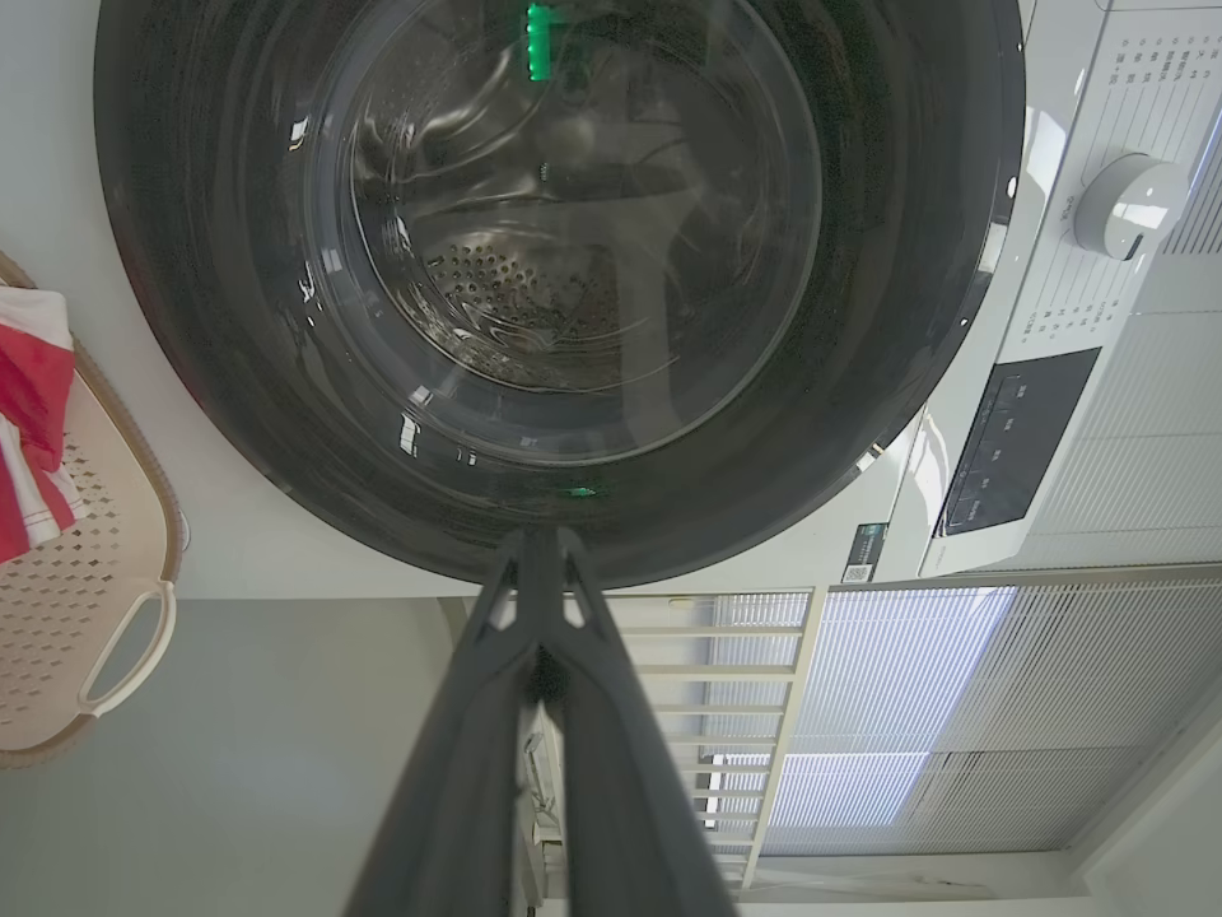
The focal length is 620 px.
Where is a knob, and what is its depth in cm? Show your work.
Location: (1129, 212)
Edges: (1113, 257), (1149, 156)
Apparent span = √((1149 − 1113)² + (257 − 156)²) = 107 px
Physical span ≈ 5.4 cm
Depth = focal length × physical span ÷ apparent span = 620 × 5.4 ÷ 107 = 31.3 cm
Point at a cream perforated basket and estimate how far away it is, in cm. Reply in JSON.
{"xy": [9, 651], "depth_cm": 46.5}
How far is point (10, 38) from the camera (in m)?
0.355
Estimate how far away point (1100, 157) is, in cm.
32.2
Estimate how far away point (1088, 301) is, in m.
0.358
